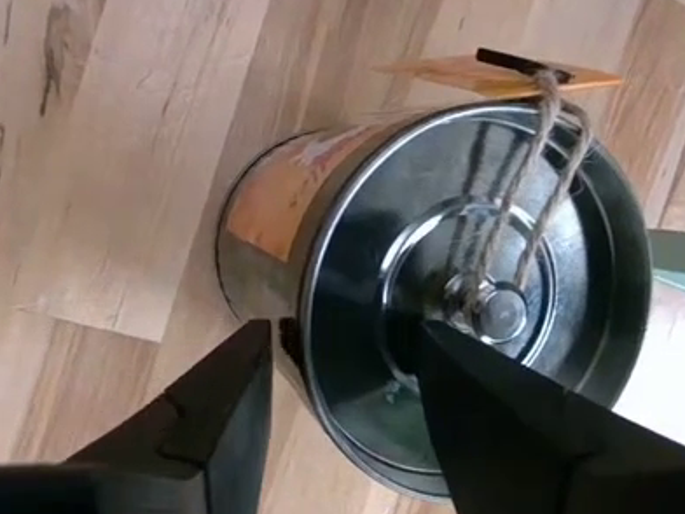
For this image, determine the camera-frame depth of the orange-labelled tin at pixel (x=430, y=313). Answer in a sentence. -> Measured from the camera, the orange-labelled tin at pixel (x=430, y=313) is 10.6 cm away.
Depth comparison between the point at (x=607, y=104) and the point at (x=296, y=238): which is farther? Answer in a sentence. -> Between the point at (x=607, y=104) and the point at (x=296, y=238), the more distant from the lens is the point at (x=607, y=104).
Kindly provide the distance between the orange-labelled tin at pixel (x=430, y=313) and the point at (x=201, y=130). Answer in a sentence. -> The point at (x=201, y=130) lies at a distance from the orange-labelled tin at pixel (x=430, y=313) of about 8.8 cm.
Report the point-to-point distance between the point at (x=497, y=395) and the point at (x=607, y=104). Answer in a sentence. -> The actual distance between the point at (x=497, y=395) and the point at (x=607, y=104) is close to 16.1 cm.
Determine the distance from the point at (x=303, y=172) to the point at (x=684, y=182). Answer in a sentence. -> The estimated distance from the point at (x=684, y=182) to the point at (x=303, y=172) is 17.0 cm.
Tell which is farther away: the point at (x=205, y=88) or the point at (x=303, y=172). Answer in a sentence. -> Between the point at (x=205, y=88) and the point at (x=303, y=172), the more distant from the lens is the point at (x=205, y=88).
